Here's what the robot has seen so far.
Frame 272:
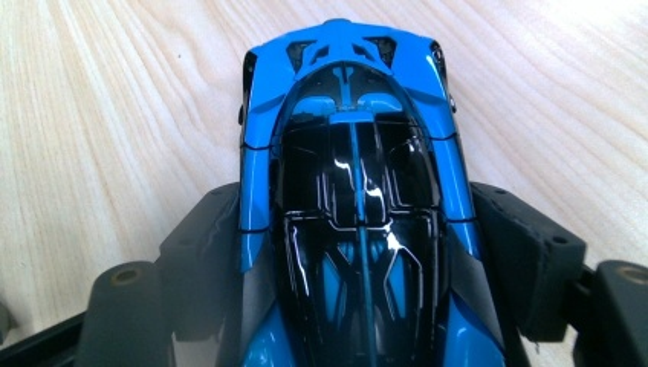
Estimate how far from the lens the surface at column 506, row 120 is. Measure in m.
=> 0.126
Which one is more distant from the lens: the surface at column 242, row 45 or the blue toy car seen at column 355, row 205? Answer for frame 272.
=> surface at column 242, row 45
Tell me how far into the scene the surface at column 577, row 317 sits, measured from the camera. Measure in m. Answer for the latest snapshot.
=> 0.061
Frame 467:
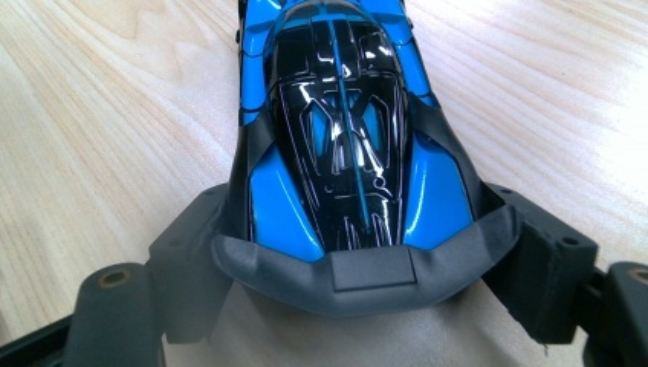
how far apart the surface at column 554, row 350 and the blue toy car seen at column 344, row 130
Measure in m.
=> 0.075
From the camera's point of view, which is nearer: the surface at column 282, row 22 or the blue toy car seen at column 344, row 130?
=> blue toy car seen at column 344, row 130
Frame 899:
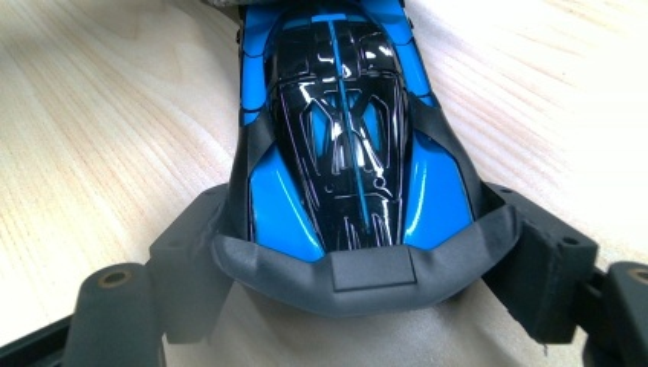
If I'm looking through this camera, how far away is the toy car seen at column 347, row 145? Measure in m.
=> 0.087
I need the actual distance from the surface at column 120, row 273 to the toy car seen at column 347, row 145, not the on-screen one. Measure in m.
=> 0.057
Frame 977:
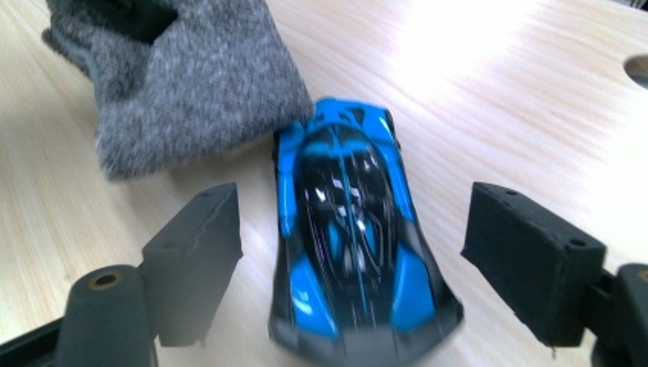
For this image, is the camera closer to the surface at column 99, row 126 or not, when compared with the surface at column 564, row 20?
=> yep
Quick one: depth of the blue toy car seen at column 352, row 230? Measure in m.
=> 0.135
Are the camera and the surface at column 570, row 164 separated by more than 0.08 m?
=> yep
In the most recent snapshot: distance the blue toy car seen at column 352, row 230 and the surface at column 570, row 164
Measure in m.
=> 0.145
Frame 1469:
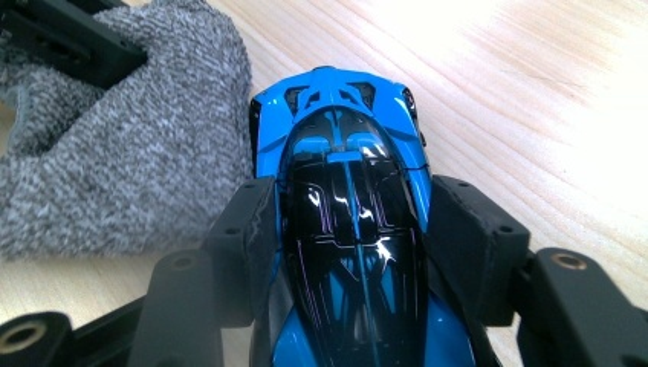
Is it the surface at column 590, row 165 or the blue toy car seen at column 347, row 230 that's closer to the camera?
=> blue toy car seen at column 347, row 230
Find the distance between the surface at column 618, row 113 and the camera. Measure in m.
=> 0.162
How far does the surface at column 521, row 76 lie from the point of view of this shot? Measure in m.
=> 0.173
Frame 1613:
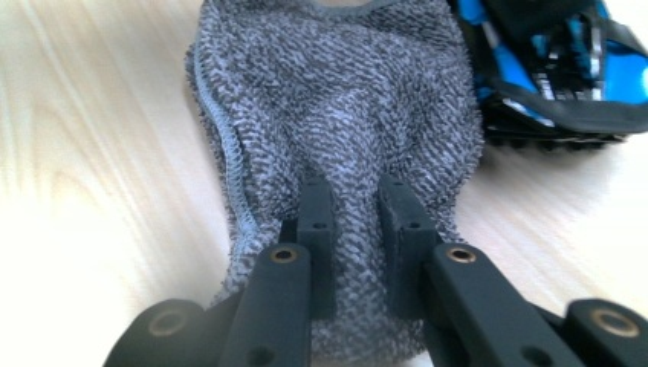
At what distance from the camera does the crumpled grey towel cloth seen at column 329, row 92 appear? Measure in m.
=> 0.102
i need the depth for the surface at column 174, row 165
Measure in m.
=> 0.132
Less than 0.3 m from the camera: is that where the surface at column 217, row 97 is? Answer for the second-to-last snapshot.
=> yep
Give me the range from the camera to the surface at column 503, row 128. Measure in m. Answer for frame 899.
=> 0.127
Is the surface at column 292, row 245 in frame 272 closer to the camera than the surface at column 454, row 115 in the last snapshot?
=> yep
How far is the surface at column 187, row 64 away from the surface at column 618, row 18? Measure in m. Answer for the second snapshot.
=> 0.205
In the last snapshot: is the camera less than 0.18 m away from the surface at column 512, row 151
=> yep
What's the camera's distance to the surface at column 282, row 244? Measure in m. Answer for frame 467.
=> 0.076
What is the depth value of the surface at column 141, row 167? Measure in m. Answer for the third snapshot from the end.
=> 0.148
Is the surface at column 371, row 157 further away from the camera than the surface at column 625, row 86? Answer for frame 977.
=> nope
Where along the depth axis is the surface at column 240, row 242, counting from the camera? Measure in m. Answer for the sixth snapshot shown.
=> 0.092
